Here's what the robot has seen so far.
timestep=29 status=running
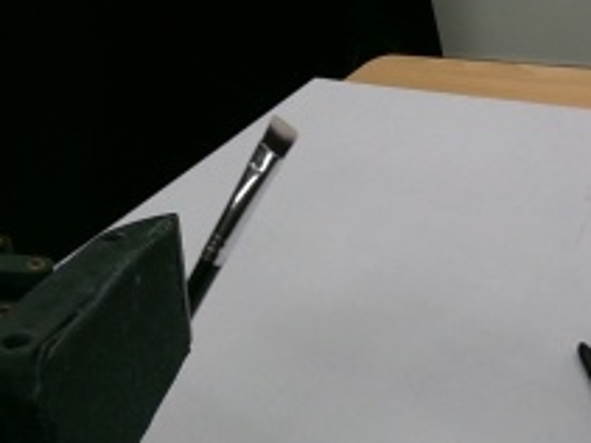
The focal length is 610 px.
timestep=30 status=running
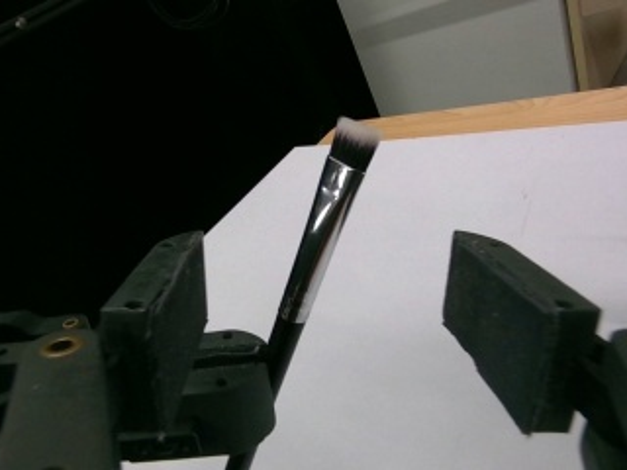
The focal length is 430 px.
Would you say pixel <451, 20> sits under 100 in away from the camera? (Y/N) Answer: Y.
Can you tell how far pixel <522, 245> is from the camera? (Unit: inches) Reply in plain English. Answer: Looking through the camera, pixel <522, 245> is about 11.8 in away.
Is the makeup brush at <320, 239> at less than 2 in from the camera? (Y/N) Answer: N.
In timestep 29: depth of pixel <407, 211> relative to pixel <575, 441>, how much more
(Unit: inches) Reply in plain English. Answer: The front-to-back separation from pixel <575, 441> back to pixel <407, 211> is 6.7 in.
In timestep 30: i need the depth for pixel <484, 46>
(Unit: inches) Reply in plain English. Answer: Seen from the camera, pixel <484, 46> lies at a depth of 55.4 in.
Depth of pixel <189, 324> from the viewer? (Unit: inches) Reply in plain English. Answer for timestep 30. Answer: Relative to the camera, pixel <189, 324> sits at a depth of 3.6 in.
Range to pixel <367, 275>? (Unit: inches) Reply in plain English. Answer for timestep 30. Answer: Pixel <367, 275> is at a depth of 13.7 in.
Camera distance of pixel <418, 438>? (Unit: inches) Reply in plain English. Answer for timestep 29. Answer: The distance from the camera to pixel <418, 438> is 10.9 in.
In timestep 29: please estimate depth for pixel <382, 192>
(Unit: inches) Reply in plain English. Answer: Looking through the camera, pixel <382, 192> is about 17.4 in away.
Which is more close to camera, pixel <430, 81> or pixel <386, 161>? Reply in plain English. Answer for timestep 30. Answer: Comparing pixel <430, 81> with pixel <386, 161>, the nearer to the camera is pixel <386, 161>.
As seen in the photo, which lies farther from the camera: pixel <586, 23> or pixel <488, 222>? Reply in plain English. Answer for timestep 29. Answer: Of pixel <586, 23> and pixel <488, 222>, the one farther from the camera is pixel <586, 23>.
